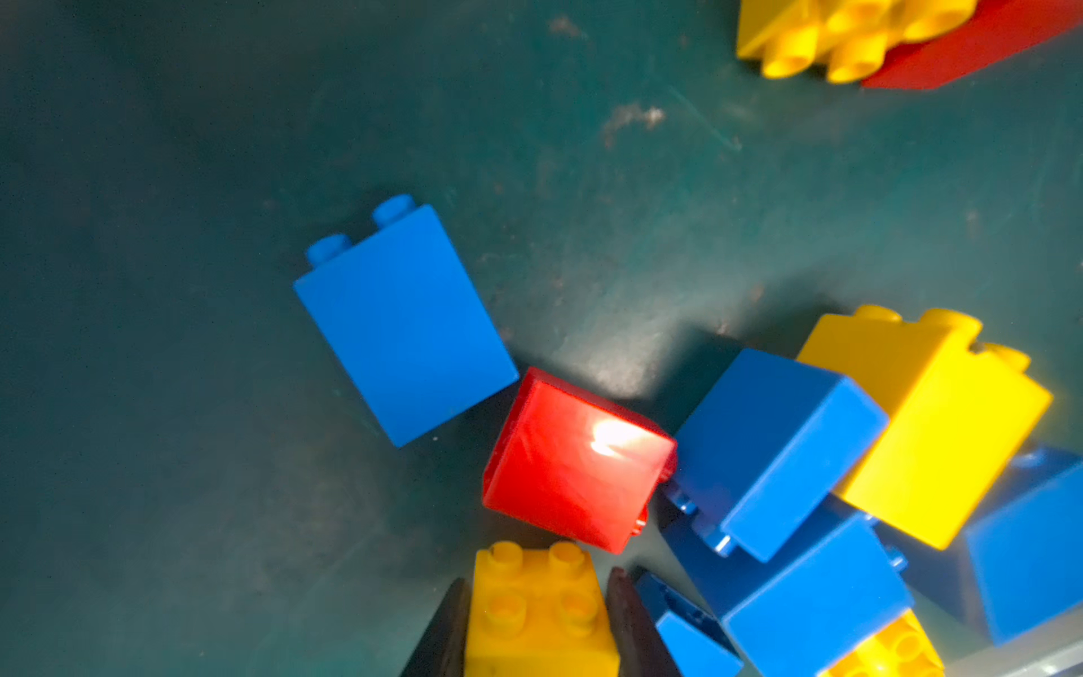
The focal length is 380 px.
1. How wide is the blue lego at 389,297 where the fingers would close on it? I need it in centimeters. Just the number.
3.2
2. I'd like to know the distance between the blue brick at 798,607 and the red lego at 581,459. I need it in centimeters. Just the number.
5.9
